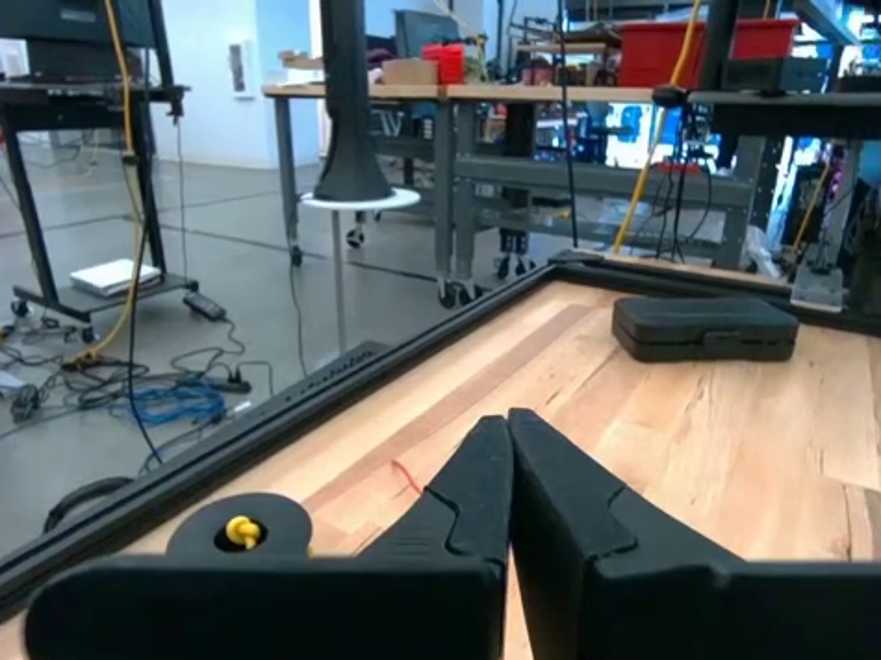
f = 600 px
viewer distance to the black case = 558 millimeters.
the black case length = 167 millimeters.
